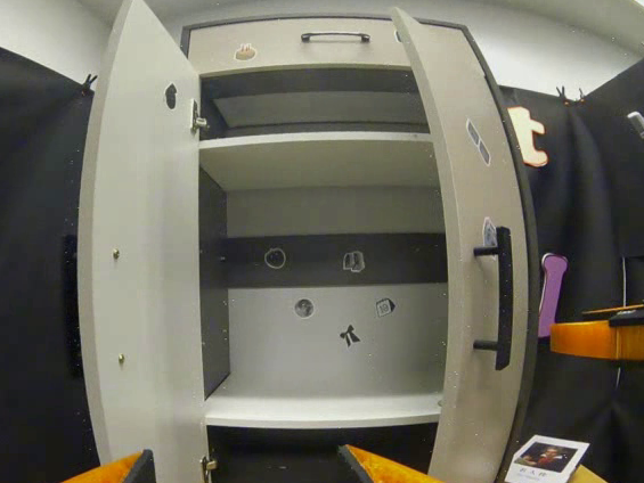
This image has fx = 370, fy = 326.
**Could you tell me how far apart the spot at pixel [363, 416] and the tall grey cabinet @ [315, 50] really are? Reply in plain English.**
That's roughly 62.4 cm.

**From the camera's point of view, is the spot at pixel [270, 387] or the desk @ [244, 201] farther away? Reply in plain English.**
I don't see a desk.

